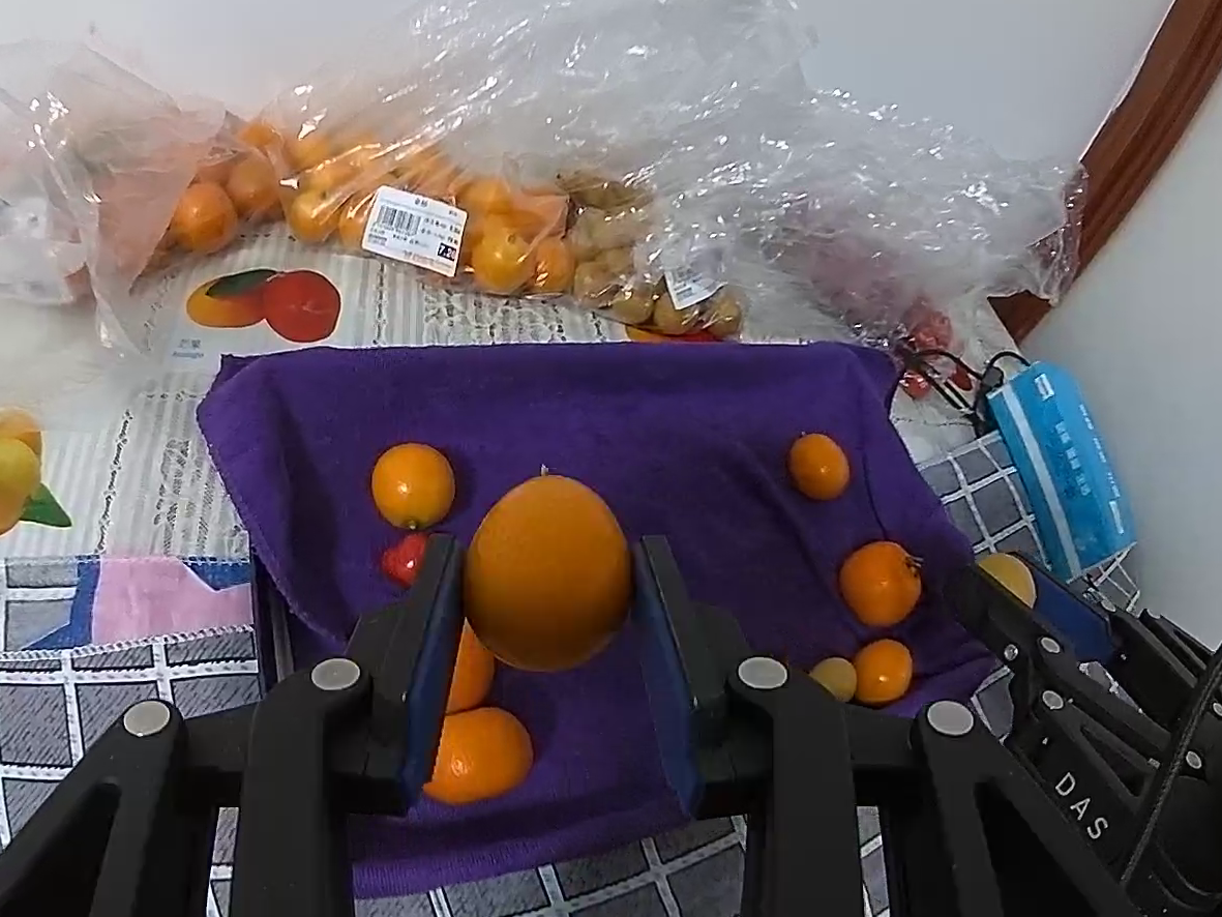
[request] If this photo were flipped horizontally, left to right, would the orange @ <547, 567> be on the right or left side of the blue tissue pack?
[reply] right
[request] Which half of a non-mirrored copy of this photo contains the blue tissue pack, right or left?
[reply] right
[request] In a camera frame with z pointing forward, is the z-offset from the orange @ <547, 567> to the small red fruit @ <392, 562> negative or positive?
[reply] positive
